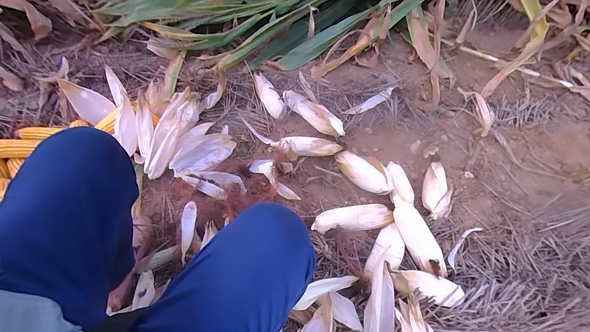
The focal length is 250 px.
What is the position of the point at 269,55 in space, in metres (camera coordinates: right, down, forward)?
(-0.116, -0.495, 1.126)

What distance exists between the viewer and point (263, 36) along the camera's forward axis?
1.028 meters

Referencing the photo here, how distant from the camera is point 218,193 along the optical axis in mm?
741

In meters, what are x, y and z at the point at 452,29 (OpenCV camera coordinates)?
(0.741, -0.643, 1.184)

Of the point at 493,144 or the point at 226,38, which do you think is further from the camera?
the point at 226,38

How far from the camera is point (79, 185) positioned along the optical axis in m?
0.385

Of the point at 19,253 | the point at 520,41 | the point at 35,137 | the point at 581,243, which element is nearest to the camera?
the point at 19,253

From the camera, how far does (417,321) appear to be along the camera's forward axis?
471 mm

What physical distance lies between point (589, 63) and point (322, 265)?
156.1 cm

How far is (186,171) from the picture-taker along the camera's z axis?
0.801 metres

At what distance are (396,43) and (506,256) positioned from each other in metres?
0.960

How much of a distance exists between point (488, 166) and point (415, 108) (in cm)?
32.2

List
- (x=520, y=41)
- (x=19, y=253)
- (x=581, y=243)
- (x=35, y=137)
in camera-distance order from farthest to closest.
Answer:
(x=520, y=41)
(x=35, y=137)
(x=581, y=243)
(x=19, y=253)

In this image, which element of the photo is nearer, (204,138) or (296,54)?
(204,138)

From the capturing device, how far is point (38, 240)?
13.17 inches

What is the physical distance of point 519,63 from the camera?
1.018m

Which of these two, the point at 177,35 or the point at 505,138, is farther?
the point at 177,35

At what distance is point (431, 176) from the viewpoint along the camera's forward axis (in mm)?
794

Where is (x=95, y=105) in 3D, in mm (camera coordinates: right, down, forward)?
(-684, -209, 863)

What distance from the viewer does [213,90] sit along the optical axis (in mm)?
1009

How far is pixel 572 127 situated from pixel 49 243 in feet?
5.263

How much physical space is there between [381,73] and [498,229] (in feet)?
2.240

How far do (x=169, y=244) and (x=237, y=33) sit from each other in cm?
85.3
